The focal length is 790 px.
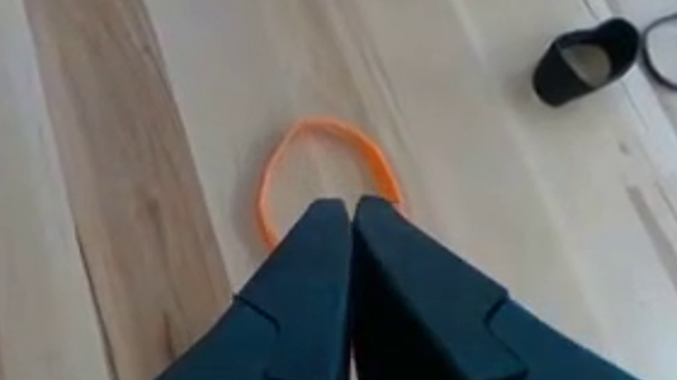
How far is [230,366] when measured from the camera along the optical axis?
0.06 metres

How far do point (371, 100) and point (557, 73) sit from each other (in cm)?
8.2

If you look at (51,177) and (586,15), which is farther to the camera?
(586,15)

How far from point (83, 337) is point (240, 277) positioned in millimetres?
53

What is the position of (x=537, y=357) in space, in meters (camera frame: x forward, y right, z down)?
(0.066, 0.016, 0.013)

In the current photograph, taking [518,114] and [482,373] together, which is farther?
[518,114]

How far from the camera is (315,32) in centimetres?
30.6

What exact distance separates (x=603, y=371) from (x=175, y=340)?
0.20 m

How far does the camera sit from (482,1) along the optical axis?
0.35 metres

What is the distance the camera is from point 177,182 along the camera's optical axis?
0.860ft

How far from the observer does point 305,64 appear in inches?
11.77

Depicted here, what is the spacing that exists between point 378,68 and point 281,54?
0.133 ft

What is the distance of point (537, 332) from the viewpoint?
0.233 ft

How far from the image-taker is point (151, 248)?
251 mm

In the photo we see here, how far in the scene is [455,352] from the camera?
0.07m

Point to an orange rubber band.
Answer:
(325, 175)

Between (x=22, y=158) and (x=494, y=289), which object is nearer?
(x=494, y=289)

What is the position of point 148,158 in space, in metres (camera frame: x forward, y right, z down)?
(0.261, -0.064, -0.011)
